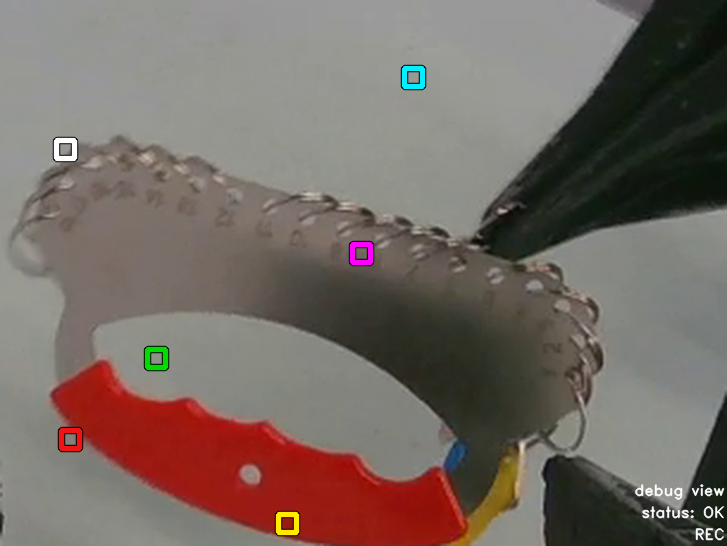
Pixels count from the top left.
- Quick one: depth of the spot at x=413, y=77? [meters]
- about 0.663 m
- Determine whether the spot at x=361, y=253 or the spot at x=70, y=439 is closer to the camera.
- the spot at x=361, y=253
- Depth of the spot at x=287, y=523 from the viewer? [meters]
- about 0.240 m
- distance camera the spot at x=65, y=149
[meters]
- about 0.557 m
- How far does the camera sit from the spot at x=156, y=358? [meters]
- about 0.481 m
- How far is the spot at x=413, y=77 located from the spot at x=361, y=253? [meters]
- about 0.441 m
